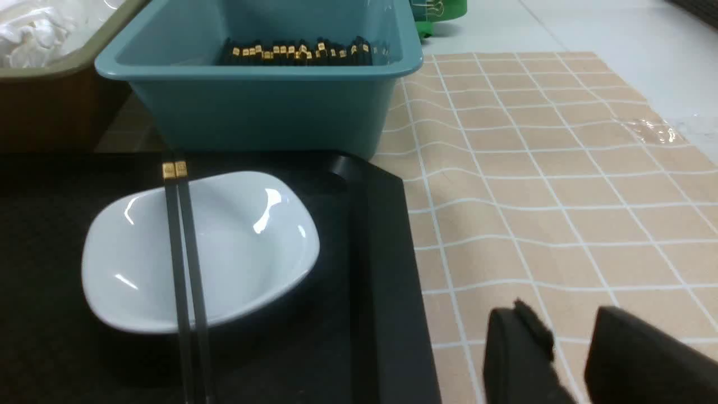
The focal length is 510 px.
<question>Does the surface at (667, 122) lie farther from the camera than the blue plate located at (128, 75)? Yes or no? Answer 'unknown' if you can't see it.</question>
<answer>unknown</answer>
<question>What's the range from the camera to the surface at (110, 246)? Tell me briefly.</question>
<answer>The camera is 296 mm from the surface at (110, 246).</answer>
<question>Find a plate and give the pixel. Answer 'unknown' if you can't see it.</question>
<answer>(240, 247)</answer>
